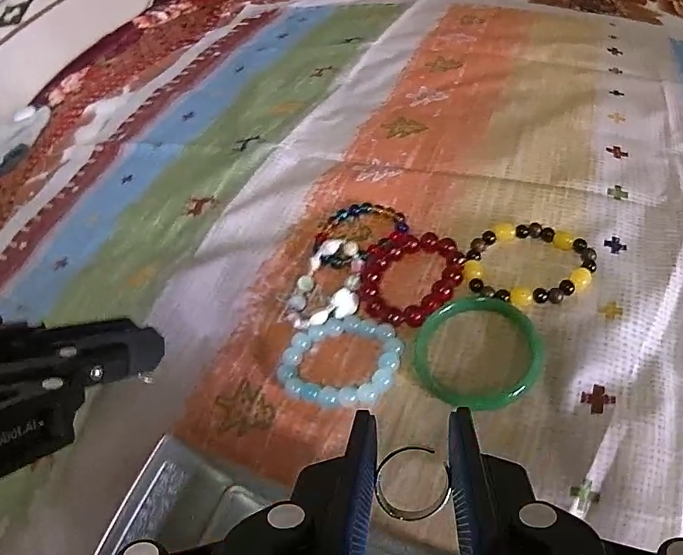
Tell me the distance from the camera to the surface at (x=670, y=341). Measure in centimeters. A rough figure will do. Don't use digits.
Twenty-three centimetres.
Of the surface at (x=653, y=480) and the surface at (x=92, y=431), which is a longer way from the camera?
The surface at (x=92, y=431).
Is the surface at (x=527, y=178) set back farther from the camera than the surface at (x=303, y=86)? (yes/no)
No.
